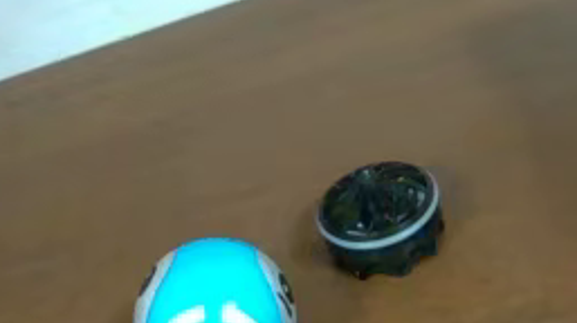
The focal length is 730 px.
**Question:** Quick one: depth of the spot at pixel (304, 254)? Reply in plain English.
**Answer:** The spot at pixel (304, 254) sits 13.0 in from the camera.

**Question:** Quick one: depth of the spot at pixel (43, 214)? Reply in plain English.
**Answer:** The spot at pixel (43, 214) sits 17.1 in from the camera.

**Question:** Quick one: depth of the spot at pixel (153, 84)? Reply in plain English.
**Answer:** The spot at pixel (153, 84) sits 20.8 in from the camera.

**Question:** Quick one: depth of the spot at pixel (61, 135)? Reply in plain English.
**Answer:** The spot at pixel (61, 135) sits 20.1 in from the camera.

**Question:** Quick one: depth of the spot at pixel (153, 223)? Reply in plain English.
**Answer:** The spot at pixel (153, 223) sits 15.3 in from the camera.

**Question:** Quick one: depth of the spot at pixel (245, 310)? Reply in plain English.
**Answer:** The spot at pixel (245, 310) sits 9.8 in from the camera.

